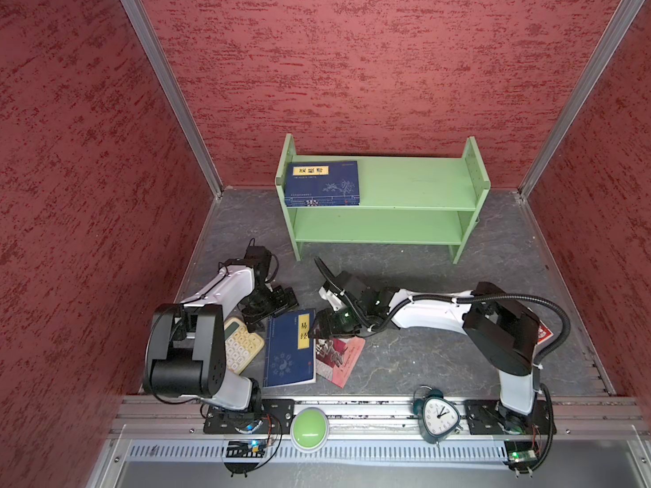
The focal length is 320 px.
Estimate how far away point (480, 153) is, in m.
0.821
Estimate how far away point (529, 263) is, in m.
1.038
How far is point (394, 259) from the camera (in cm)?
104.8
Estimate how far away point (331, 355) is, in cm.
84.3
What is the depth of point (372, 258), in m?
1.041
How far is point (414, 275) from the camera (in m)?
1.005
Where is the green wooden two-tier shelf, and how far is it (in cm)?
(437, 199), 81.3 cm
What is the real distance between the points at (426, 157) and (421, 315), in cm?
68.9
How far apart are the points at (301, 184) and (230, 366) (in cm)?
49.1
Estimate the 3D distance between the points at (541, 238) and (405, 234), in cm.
57.3
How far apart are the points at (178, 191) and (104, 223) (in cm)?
31.6
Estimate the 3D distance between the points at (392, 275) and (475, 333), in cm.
51.9
